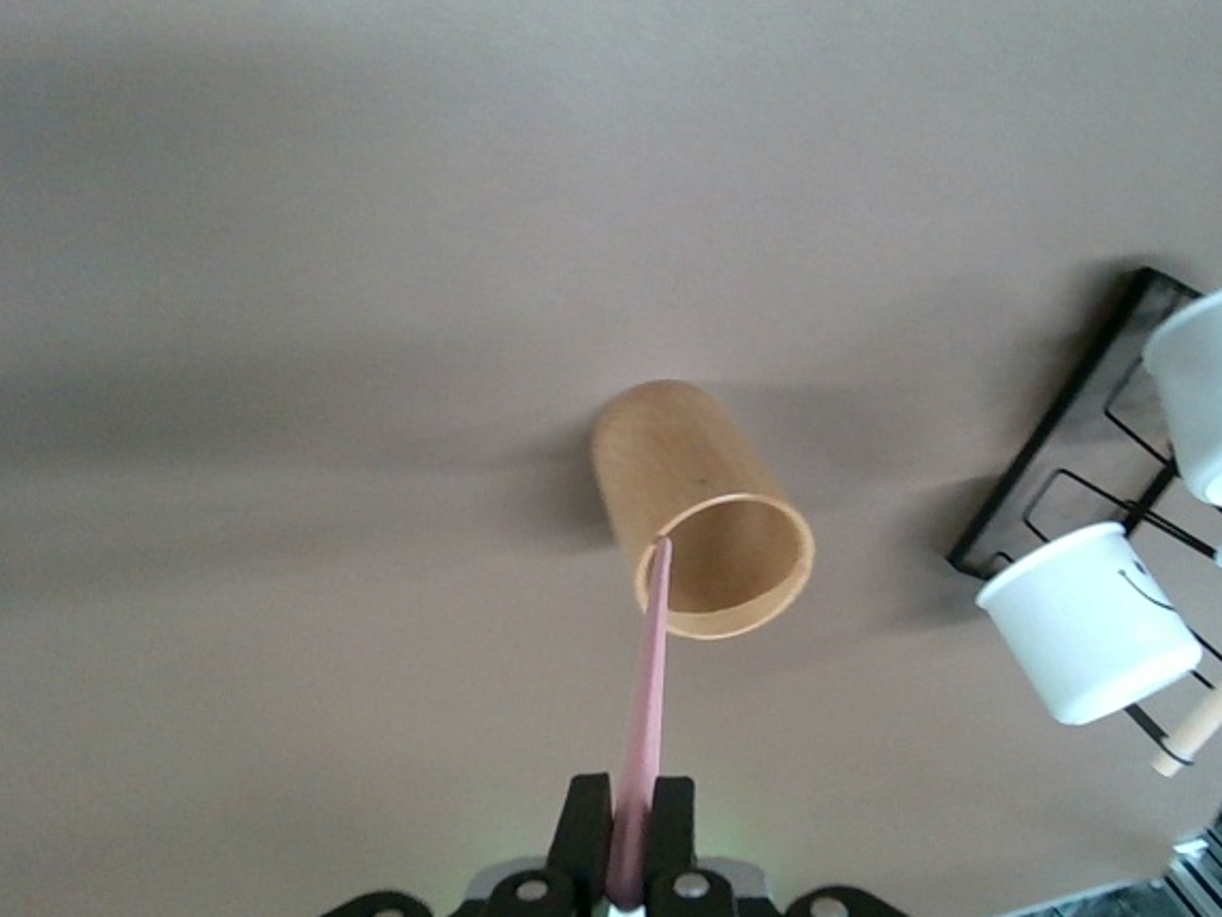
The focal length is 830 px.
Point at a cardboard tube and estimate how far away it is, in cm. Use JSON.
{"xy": [685, 478], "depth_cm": 35.8}
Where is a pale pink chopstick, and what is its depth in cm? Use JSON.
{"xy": [647, 715], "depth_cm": 19.2}
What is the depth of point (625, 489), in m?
0.381
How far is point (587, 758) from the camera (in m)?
0.590
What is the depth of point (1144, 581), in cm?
44.8
